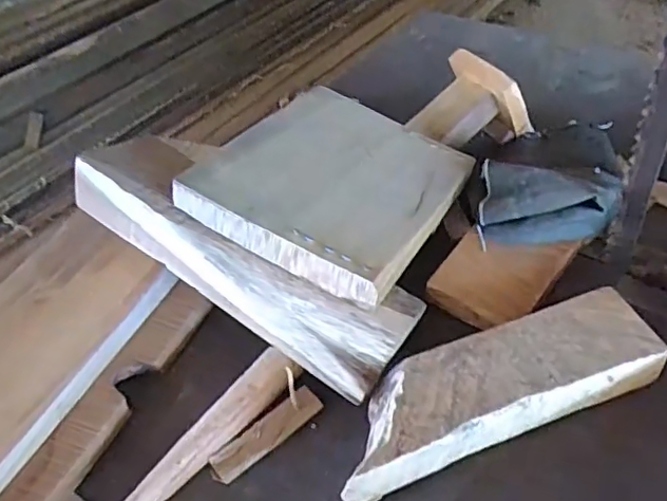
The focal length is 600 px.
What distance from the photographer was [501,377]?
32.7 centimetres

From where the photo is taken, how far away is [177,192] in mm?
376

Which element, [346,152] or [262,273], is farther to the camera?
[346,152]

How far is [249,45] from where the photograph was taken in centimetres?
156.3

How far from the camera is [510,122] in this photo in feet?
1.656

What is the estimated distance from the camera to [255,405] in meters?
0.355

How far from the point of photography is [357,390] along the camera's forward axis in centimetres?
33.7

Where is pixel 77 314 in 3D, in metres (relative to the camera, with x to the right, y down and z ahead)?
(-0.164, 0.041, 0.393)

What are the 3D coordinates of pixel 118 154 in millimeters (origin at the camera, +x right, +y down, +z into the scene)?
(-144, -64, 411)

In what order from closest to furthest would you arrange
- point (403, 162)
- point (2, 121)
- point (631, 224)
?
point (631, 224) < point (403, 162) < point (2, 121)

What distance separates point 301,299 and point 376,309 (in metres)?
0.045

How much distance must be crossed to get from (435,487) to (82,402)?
0.692 ft

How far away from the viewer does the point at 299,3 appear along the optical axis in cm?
166.7

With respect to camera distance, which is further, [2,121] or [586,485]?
[2,121]

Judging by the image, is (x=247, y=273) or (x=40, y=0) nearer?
(x=247, y=273)

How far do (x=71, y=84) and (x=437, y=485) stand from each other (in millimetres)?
1233

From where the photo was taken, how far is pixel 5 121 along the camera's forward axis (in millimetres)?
1210

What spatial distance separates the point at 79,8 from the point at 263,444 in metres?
1.205

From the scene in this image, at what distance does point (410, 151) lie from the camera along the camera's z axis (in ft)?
1.450

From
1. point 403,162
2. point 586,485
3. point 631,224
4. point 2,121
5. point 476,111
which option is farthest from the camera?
point 2,121

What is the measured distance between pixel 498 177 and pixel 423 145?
6.3 centimetres

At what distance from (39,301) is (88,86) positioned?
1047 mm

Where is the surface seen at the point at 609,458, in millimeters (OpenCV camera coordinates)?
(149, 112, 318)
